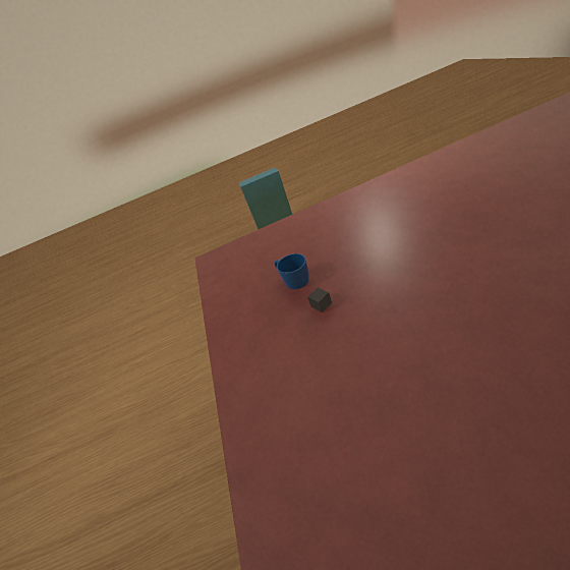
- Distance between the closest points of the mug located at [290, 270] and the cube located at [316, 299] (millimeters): 71
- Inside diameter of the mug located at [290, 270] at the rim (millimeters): 83
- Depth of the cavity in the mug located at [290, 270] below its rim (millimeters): 65
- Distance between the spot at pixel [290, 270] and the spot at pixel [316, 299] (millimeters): 190
